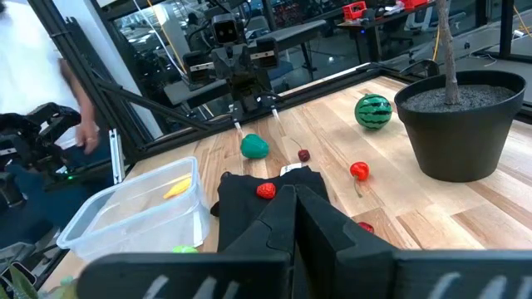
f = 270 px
Tell me how wide the small striped green watermelon toy is.
Answer:
0.059 m
